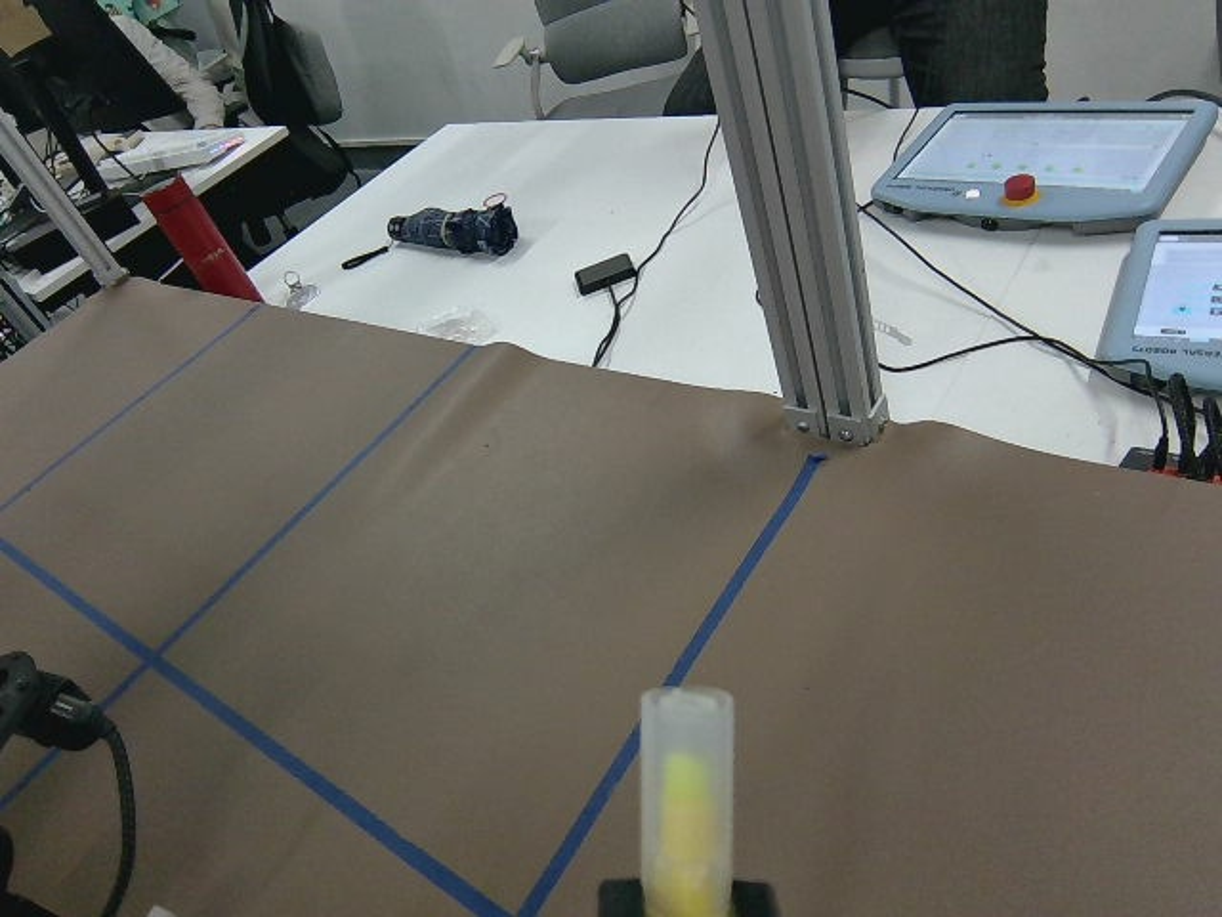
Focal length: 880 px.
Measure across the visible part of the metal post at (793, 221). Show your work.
Real span ~ 6.4 cm
Edges: (746, 228), (855, 212)
Span in the image = sqrt((855 - 746)**2 + (228 - 212)**2) = 110 px
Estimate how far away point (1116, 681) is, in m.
0.443
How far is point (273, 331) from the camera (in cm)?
104.9
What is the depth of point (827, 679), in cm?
49.4
